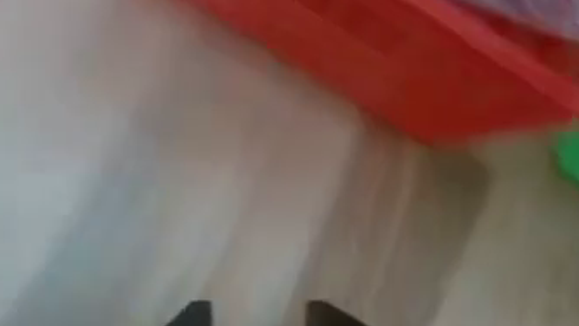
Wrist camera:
the spot at (475, 247) depth estimate	153mm
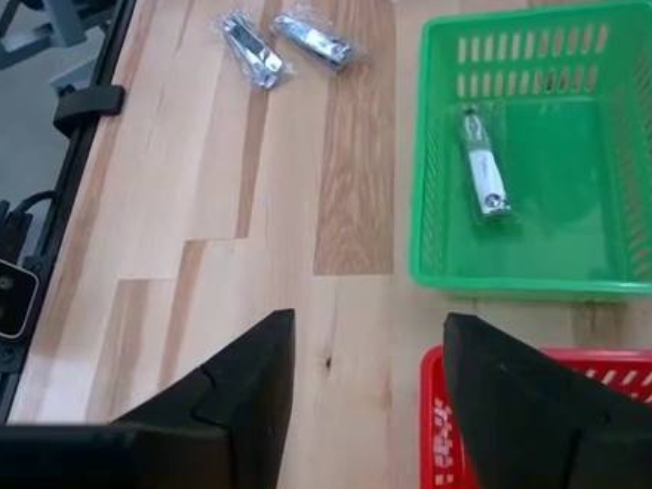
the spot at (162, 260) depth estimate	308mm
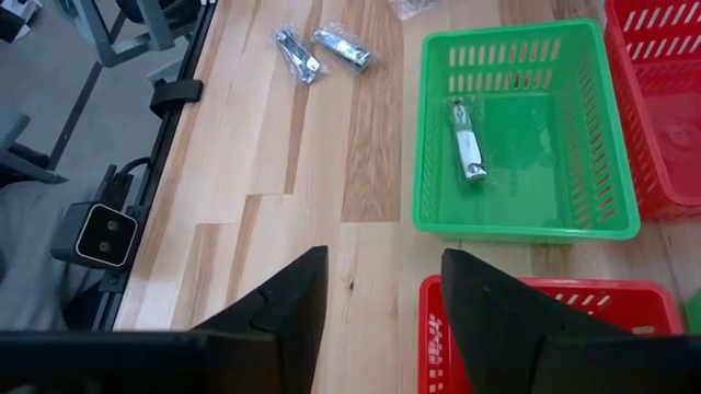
the spot at (202, 197) depth estimate	321mm
